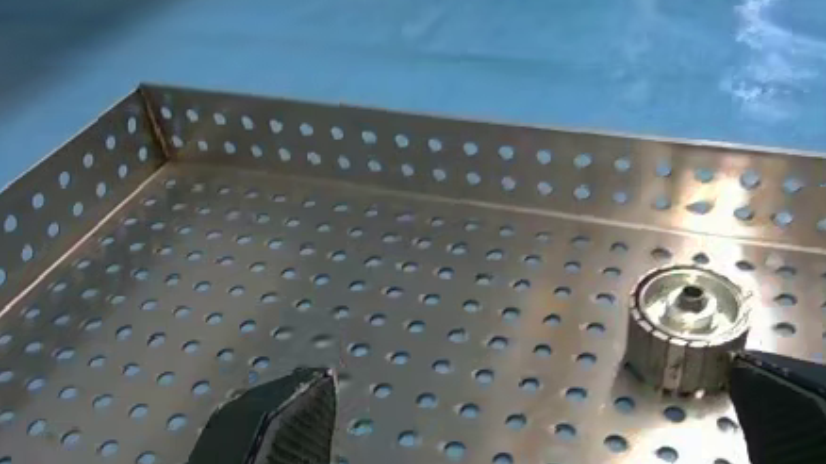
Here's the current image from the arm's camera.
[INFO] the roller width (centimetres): 3.3
